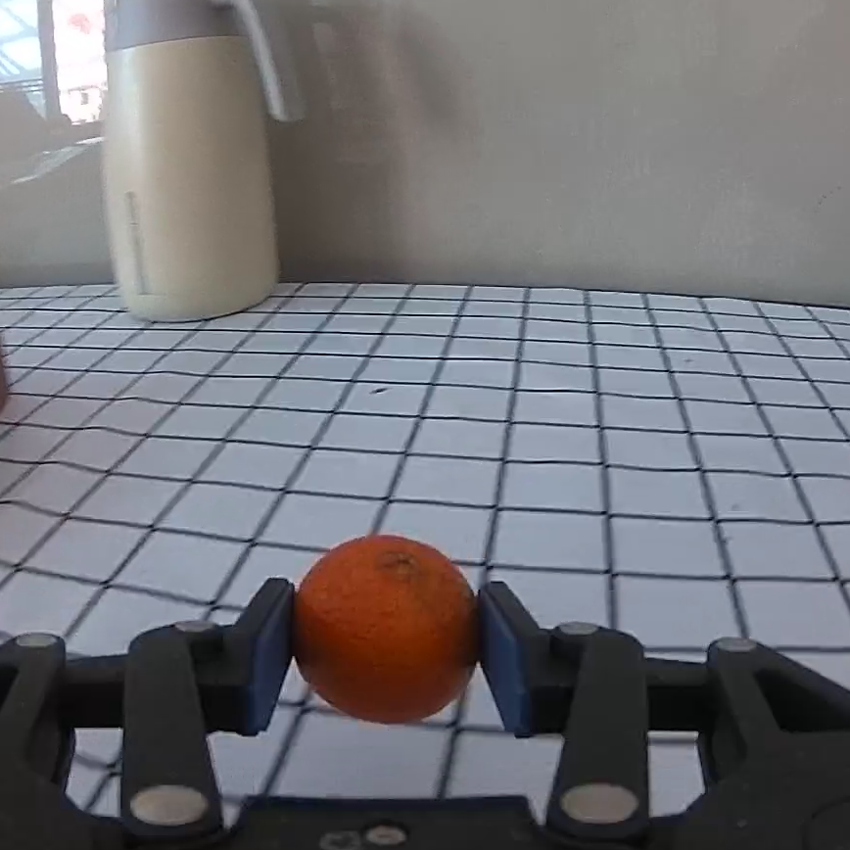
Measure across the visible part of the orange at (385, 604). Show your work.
Real span: about 3.6 cm
Endpoints: (385, 535), (385, 722)
Span in pixels = 722 - 535 = 187 px
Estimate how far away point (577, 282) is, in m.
0.621
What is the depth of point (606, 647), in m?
0.090
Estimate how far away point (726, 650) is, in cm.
8.8
